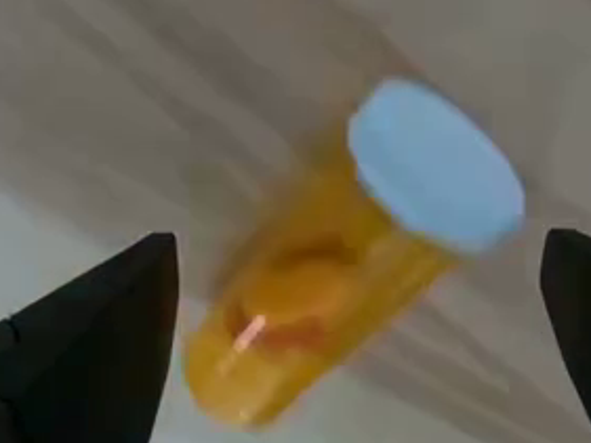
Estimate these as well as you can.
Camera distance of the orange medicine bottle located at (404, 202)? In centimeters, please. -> Approx. 10.7 centimeters.
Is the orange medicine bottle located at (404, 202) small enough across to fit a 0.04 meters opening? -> Yes.
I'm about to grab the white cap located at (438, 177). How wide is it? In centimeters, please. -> Approx. 1.9 centimeters.
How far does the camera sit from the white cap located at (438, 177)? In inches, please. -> Approx. 4.2 inches.
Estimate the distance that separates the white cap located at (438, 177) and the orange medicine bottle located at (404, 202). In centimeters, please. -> Approx. 0.7 centimeters.
